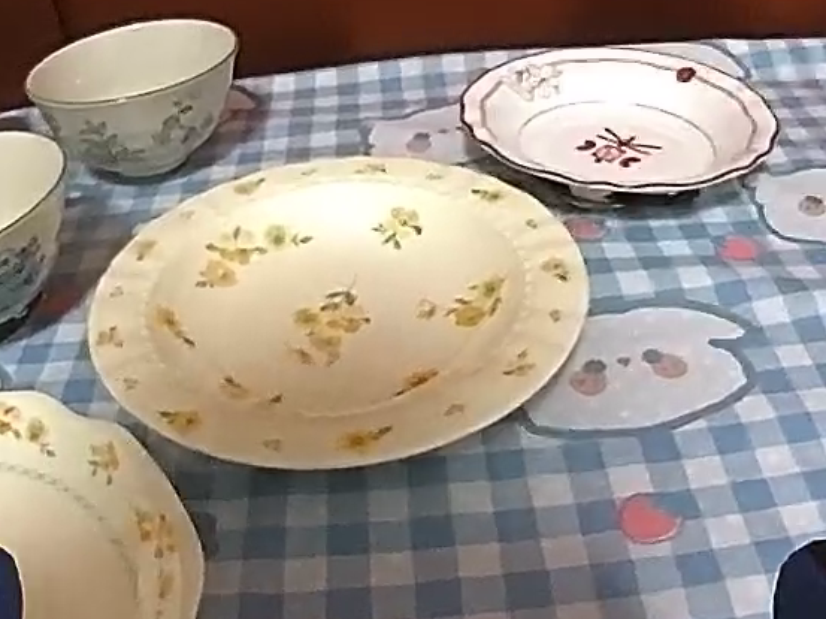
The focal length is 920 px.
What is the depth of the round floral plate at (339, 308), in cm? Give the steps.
True size ≈ 20.1 cm
Edge pixels: (89, 327), (587, 298)
Apparent size = √((587 − 89)² + (327 − 298)²) = 499 px
Distance = focal length × true size ÷ apparent size = 920 × 20.1 ÷ 499 = 37.1 cm
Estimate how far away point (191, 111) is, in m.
0.485
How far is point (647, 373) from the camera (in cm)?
36.8
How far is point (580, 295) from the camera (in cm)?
35.8
